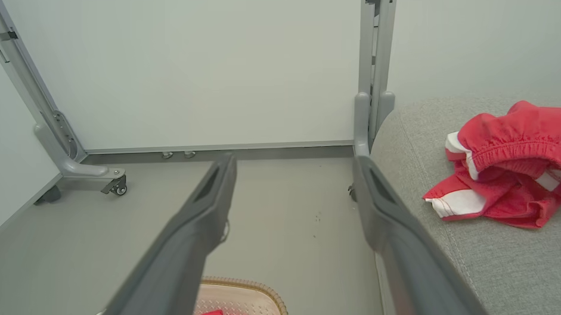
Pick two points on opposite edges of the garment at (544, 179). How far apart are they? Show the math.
Real span ≈ 11.2 cm
Edges: (541, 228), (549, 107)
Span in pixels = √((549 - 541)² + (228 - 107)²) = 121 px
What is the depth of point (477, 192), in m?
0.305
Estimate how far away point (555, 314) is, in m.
0.212
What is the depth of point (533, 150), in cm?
25.0
